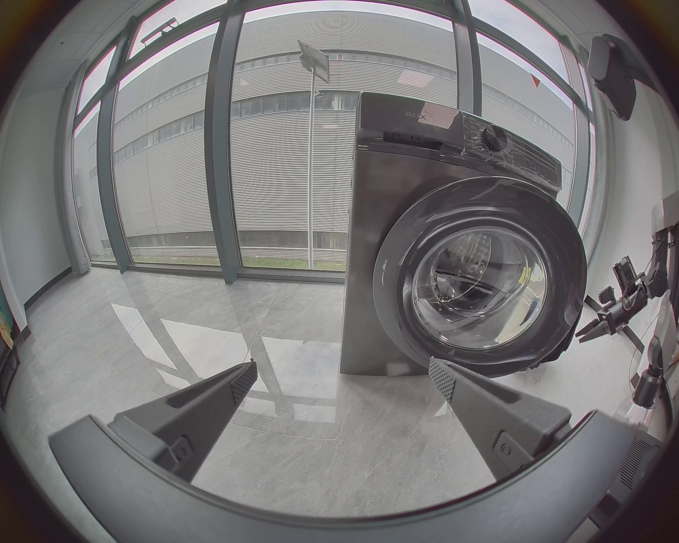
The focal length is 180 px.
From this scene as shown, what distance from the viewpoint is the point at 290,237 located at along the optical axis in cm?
119.5

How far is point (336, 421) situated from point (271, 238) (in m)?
1.097

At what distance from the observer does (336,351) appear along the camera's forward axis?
75.1 cm

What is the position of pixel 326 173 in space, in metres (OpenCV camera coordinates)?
(-0.072, -0.570, 0.997)

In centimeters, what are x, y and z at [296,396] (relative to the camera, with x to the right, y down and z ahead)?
(-14.8, 43.8, 56.2)

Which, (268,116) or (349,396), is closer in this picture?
(349,396)

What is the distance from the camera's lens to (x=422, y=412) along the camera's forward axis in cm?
50.4

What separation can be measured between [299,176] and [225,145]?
523 mm

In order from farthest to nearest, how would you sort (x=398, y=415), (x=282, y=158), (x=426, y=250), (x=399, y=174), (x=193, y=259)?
(x=193, y=259) → (x=282, y=158) → (x=398, y=415) → (x=426, y=250) → (x=399, y=174)

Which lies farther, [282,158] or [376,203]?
[282,158]

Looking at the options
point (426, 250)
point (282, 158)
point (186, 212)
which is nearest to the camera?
point (426, 250)

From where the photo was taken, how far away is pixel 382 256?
37.8cm

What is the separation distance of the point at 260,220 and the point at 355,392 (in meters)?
1.112

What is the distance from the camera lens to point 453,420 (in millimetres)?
458

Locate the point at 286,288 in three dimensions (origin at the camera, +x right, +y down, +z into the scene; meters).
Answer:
(-0.338, 0.115, 1.183)

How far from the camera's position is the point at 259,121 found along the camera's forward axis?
0.852 m

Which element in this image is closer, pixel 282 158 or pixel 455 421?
pixel 455 421

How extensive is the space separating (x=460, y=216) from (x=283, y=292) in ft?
3.403

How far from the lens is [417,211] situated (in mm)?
329

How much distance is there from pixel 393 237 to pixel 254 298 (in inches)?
38.02

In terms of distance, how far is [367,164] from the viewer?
32.4cm

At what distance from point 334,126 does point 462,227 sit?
3.035 feet

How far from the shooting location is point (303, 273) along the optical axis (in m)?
1.272
